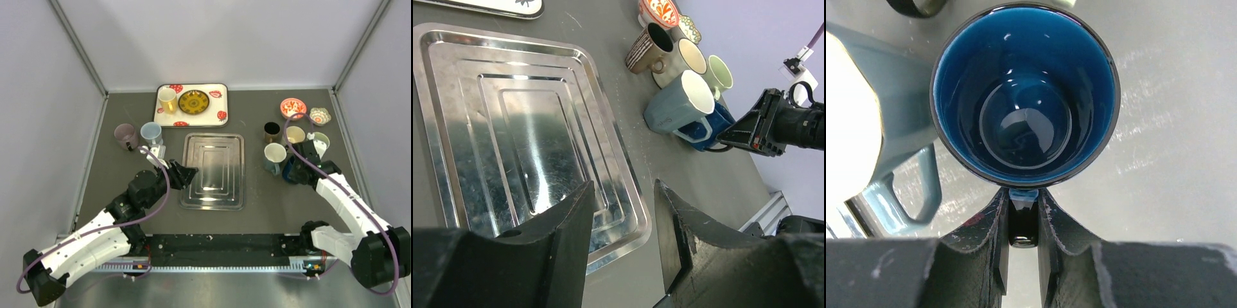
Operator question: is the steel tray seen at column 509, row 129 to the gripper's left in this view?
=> yes
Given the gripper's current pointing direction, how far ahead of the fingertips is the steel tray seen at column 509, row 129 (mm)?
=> 150mm
